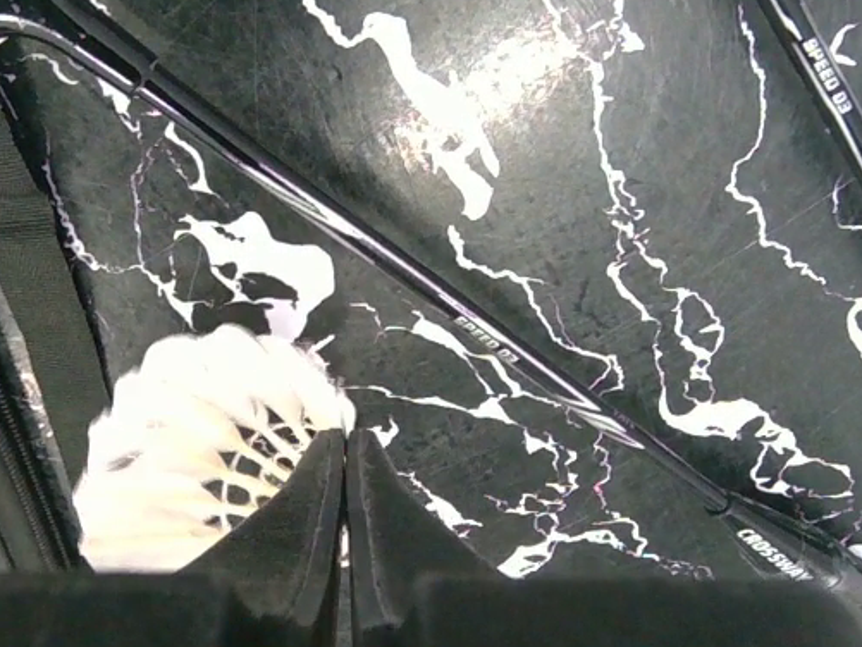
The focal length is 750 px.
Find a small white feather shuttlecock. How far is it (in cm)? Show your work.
Pixel: (227, 398)
Edges: (83, 531), (298, 346)
Span in the image = sqrt((298 - 83)**2 + (531 - 346)**2) = 284 px
Real span ~ 6.1 cm
Depth = focal length * real span / span in the image = 750 * 6.1 / 284 = 16.1 cm
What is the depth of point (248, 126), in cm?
16.0
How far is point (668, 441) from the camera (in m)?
0.225
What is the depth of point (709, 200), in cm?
18.0
